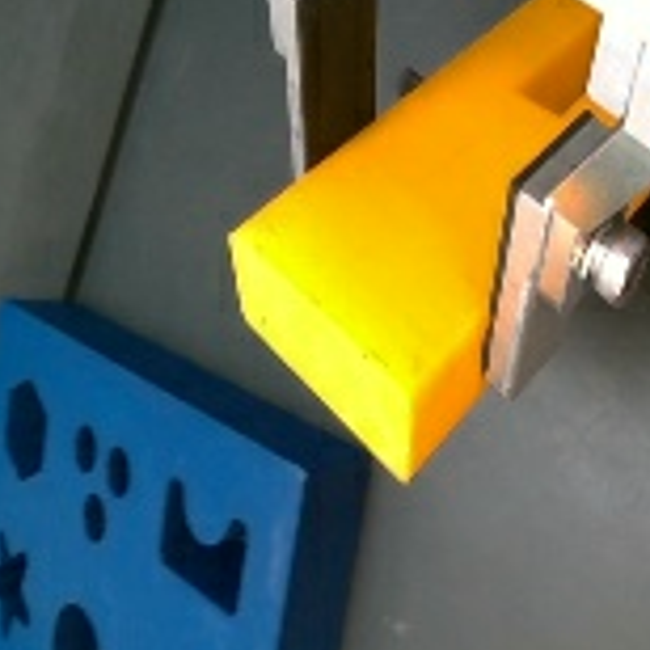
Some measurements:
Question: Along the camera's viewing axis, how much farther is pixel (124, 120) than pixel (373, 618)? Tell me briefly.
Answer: Around 0.109 metres deeper.

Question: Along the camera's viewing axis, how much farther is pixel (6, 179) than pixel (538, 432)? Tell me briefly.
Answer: Around 0.146 metres deeper.

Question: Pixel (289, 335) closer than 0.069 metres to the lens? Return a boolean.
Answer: False

